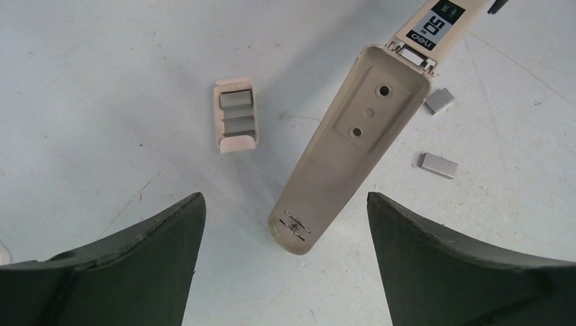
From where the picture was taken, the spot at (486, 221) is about 22.5 cm away.
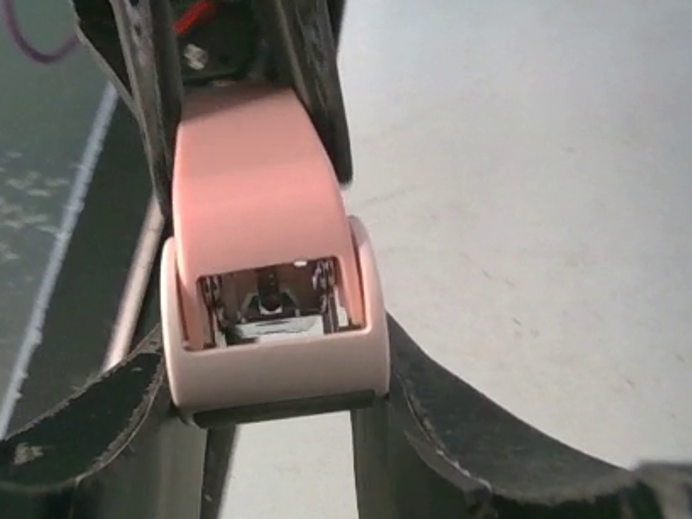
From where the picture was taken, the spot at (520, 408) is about 30.0 cm away.
